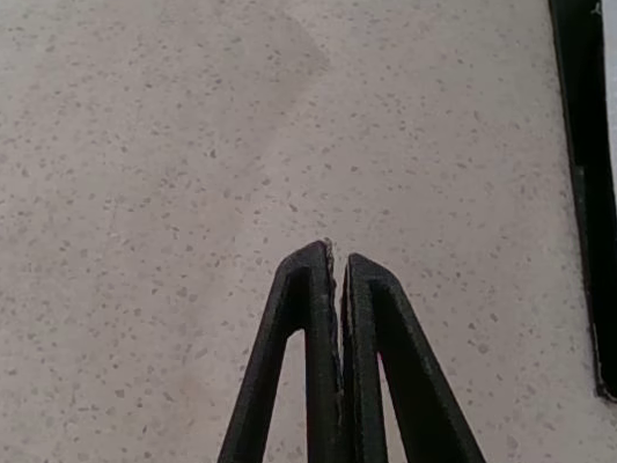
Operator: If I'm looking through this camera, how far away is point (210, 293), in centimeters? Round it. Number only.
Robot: 31
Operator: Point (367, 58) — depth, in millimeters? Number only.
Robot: 404
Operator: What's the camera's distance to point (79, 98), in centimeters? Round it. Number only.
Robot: 37
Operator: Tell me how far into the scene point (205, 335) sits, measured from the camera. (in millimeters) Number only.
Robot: 303
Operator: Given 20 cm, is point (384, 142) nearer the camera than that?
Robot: no
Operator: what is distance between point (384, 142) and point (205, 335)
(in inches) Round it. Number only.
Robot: 5
